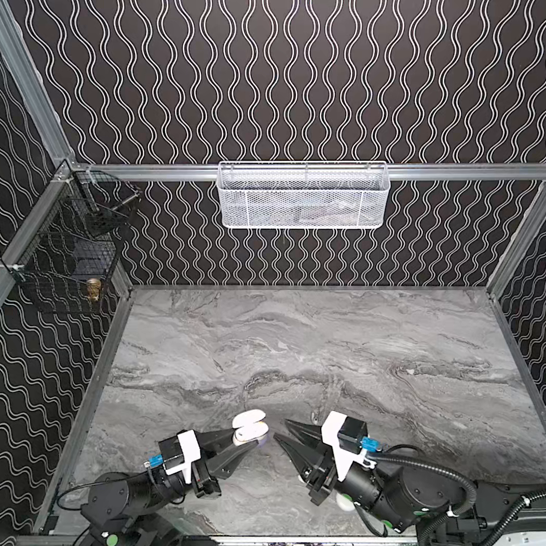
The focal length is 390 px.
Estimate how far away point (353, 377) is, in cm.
103.0
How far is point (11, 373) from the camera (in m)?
0.753
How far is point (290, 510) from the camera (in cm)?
82.4
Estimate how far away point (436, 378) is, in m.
1.028
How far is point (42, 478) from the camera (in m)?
0.875
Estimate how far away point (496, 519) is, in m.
0.471
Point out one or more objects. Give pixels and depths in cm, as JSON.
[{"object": "black wire basket", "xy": [79, 231], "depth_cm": 101.8}, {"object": "small brass object", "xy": [94, 284], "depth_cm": 83.4}]
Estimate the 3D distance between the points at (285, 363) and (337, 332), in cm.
18.4
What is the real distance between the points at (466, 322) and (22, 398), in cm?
114.7
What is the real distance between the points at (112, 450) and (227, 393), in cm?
29.4
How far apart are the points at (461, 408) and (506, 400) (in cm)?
12.2
